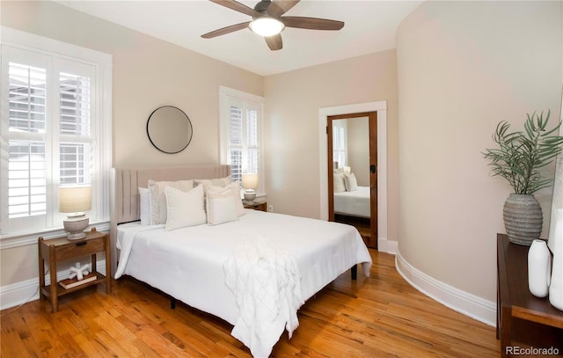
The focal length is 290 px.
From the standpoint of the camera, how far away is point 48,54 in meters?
2.70

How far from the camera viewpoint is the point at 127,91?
3287 mm

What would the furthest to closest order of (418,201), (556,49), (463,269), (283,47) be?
(283,47)
(418,201)
(463,269)
(556,49)

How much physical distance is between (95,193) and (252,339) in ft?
7.76

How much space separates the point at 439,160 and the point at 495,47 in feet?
3.11

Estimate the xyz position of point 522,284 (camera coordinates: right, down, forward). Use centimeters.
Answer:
(105, 46, 125)

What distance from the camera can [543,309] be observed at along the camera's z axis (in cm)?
106

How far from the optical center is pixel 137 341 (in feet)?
6.75

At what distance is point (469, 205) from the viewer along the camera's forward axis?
2371 mm

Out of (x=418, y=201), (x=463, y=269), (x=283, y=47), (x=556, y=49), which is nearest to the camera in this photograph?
(x=556, y=49)

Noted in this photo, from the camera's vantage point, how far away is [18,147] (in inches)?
99.9

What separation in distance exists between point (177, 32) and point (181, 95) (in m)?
0.77

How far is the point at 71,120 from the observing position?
2857mm

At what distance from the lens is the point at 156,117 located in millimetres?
3559

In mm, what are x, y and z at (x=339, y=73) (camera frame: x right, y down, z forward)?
(881, -1613, 4402)

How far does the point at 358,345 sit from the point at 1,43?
12.2 feet

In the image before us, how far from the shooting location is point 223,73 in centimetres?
444

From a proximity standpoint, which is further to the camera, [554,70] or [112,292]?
[112,292]

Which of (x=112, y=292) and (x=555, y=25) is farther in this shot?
(x=112, y=292)

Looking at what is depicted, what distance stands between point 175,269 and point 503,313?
213cm

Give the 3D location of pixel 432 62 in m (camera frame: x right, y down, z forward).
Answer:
(1.38, -1.06, 2.64)

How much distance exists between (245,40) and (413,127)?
231 centimetres

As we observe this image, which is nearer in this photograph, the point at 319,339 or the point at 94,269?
the point at 319,339
